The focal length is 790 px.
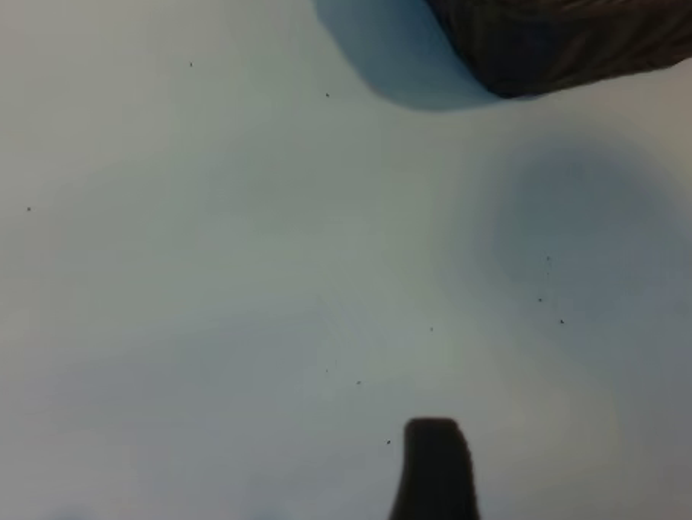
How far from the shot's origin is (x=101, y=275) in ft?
0.676

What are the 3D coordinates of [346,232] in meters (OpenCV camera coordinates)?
(0.000, -0.008, 0.215)

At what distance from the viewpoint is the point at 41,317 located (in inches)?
7.86

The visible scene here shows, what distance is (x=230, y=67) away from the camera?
24.1 centimetres

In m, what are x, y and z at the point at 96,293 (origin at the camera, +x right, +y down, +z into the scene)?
(-0.064, 0.009, 0.204)

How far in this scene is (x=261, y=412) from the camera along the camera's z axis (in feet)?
0.627

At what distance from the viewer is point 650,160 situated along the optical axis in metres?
0.235

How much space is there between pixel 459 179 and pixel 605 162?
0.045 metres

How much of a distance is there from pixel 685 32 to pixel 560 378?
11.6 cm

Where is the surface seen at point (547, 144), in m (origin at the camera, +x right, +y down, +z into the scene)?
(0.060, -0.035, 0.235)

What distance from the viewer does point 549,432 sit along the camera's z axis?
193 mm

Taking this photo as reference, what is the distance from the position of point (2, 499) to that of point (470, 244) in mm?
130

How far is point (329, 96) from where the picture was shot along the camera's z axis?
23.7cm

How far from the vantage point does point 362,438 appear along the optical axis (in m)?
0.189

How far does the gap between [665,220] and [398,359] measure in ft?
0.291

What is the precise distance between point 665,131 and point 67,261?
0.583ft

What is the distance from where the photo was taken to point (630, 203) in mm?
227
